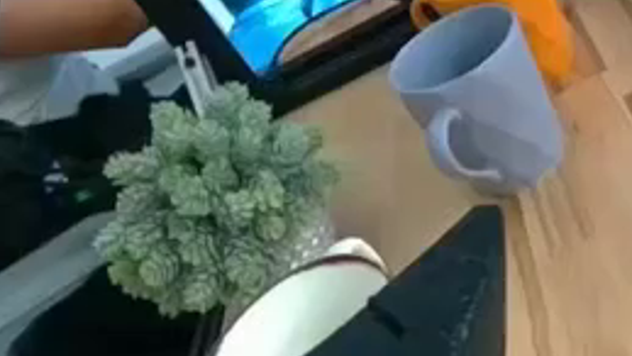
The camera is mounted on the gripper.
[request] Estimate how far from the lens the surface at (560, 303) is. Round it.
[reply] 16 inches from the camera.
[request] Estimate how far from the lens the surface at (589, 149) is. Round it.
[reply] 19 inches from the camera.
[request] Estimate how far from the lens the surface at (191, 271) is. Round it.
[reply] 19 inches from the camera.
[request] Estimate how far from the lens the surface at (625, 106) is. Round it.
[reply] 19 inches from the camera.
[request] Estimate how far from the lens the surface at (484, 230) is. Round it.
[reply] 4 inches from the camera.
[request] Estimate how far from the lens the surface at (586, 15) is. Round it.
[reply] 24 inches from the camera.
